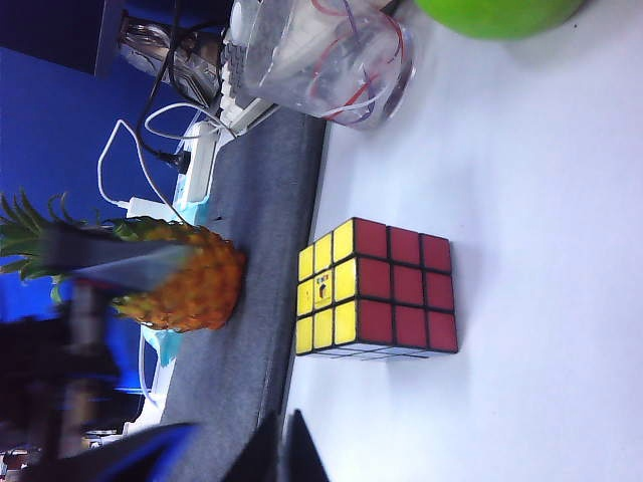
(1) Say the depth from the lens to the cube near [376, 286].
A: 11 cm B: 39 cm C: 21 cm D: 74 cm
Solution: C: 21 cm
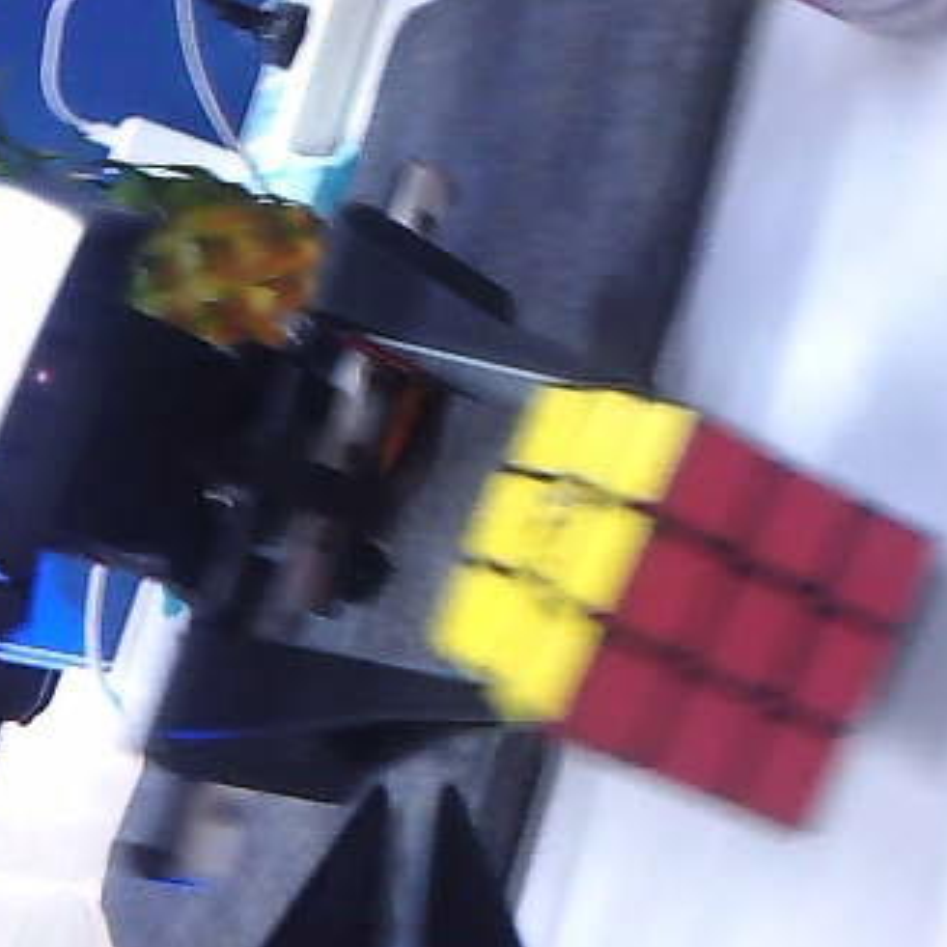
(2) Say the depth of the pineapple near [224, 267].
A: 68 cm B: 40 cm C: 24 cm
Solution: B: 40 cm
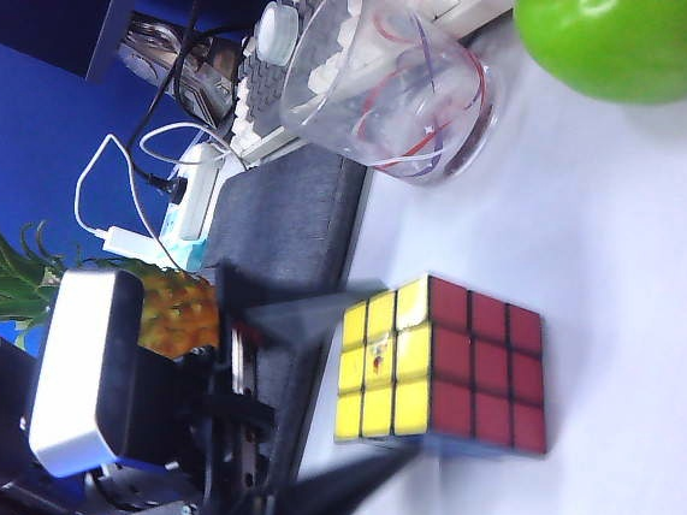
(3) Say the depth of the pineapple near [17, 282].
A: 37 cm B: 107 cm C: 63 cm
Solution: A: 37 cm
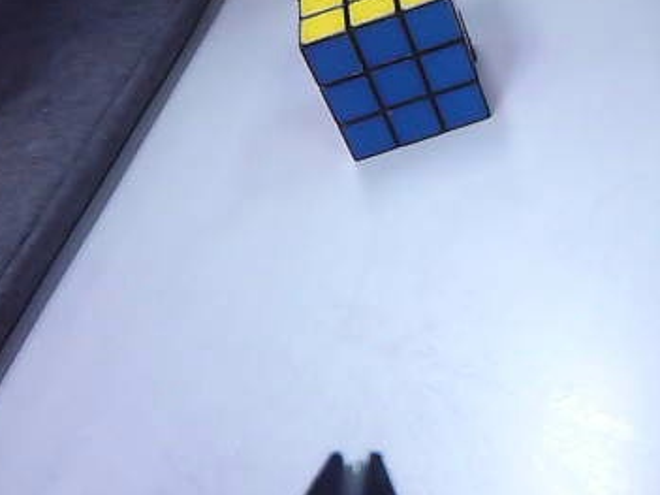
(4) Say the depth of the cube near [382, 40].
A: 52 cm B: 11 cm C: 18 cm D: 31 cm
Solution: D: 31 cm
